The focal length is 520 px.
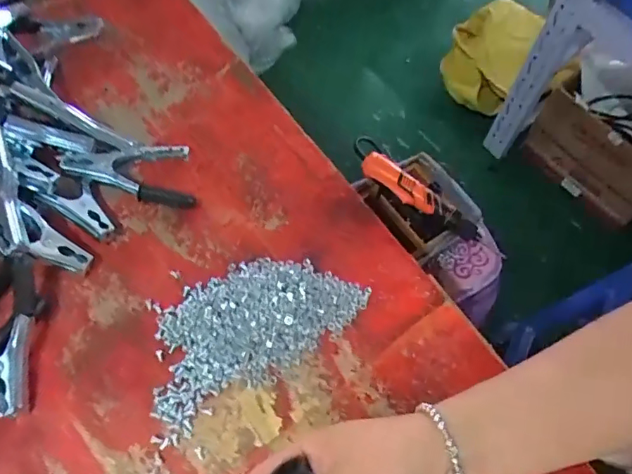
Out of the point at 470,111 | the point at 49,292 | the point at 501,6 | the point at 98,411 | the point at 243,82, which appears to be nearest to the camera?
the point at 98,411

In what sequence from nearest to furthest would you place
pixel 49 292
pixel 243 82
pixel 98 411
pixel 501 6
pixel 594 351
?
1. pixel 594 351
2. pixel 98 411
3. pixel 49 292
4. pixel 243 82
5. pixel 501 6

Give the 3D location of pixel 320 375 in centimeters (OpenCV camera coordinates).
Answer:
(0.4, 13.7, 51.3)

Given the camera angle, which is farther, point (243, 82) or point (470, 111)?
point (470, 111)

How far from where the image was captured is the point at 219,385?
1.637 feet

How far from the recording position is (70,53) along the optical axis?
700 millimetres

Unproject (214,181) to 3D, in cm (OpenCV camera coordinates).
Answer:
(-12.1, -6.6, 61.9)

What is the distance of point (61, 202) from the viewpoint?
552 millimetres

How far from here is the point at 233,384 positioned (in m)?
0.501

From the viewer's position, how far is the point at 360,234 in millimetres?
589

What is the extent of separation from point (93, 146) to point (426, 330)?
0.422 metres

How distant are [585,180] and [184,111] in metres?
1.312

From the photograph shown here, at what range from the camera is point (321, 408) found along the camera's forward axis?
1.637ft

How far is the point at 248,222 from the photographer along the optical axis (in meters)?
0.595

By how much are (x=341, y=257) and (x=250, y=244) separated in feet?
0.334

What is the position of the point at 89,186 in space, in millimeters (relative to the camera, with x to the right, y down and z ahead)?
(-253, -57, 584)

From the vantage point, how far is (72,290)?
0.543 metres

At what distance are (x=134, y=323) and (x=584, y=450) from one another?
0.407 meters

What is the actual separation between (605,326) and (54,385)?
0.469 m

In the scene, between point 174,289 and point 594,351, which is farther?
point 174,289

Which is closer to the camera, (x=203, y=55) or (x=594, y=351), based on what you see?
(x=594, y=351)

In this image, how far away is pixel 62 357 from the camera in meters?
0.509

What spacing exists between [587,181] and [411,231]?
916 mm
